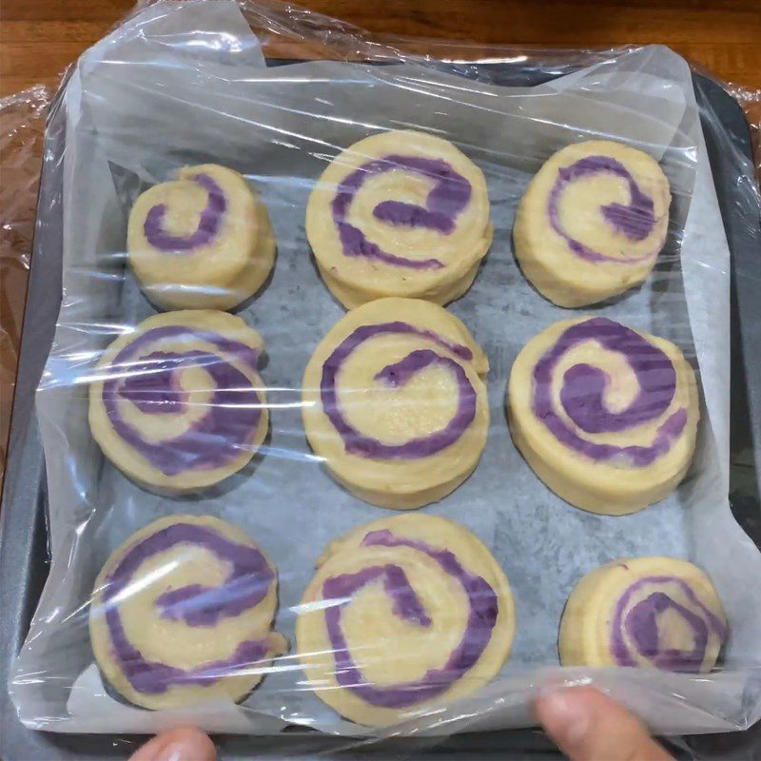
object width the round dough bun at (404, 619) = 7.0cm
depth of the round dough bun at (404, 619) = 37.2cm
